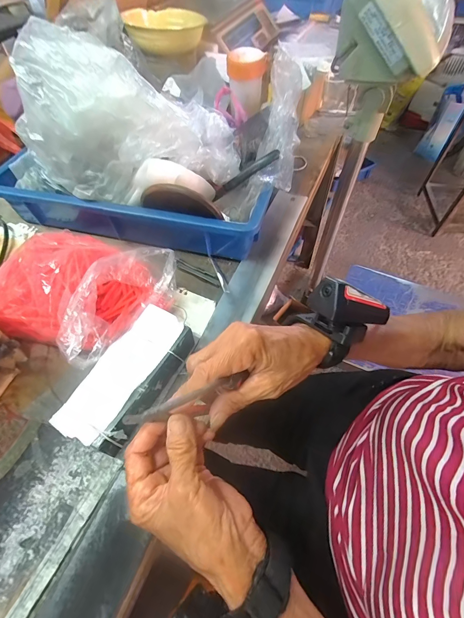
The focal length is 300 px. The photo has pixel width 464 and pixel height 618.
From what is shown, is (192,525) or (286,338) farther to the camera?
(286,338)

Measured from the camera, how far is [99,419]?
29.5 centimetres

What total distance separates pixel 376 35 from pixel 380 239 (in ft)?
3.582

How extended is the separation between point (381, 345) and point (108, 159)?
399 mm

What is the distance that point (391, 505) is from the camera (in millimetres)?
268

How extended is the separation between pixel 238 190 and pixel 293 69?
7.49 inches

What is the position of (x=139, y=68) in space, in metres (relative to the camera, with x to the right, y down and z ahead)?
(-0.196, -0.513, 0.648)

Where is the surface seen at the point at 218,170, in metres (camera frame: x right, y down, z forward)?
(-0.019, -0.201, 0.442)

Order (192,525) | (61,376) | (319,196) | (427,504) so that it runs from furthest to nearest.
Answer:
(319,196)
(61,376)
(427,504)
(192,525)

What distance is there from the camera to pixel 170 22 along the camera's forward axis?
2.464 ft

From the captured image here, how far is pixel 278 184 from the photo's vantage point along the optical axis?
40.8cm

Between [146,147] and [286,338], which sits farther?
[146,147]

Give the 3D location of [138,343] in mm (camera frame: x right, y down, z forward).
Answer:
(-104, 39, 339)

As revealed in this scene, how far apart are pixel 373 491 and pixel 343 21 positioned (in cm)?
59.2

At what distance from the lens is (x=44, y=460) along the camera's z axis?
0.316 m

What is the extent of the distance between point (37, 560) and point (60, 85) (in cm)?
47.3

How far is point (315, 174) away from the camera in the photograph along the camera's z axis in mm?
578

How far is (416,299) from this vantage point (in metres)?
1.049

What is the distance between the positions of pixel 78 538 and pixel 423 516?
11.53 inches

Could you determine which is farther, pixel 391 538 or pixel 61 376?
pixel 61 376

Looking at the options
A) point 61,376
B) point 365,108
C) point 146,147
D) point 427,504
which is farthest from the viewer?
point 365,108

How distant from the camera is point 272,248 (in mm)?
472

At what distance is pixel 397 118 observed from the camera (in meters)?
1.864
